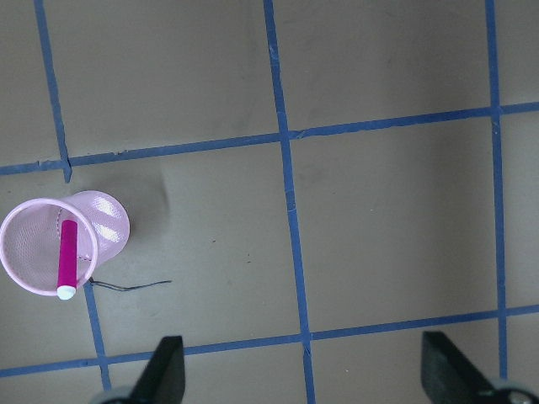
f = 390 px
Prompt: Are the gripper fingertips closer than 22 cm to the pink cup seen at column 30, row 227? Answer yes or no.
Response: No

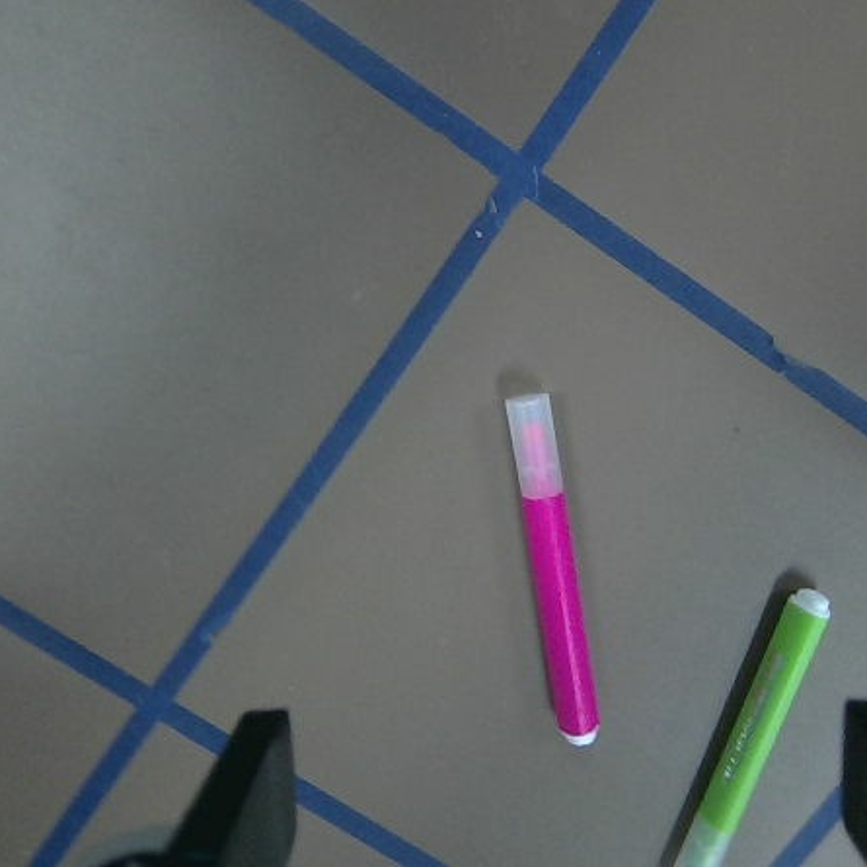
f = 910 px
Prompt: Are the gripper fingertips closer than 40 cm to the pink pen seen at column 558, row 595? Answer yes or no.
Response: Yes

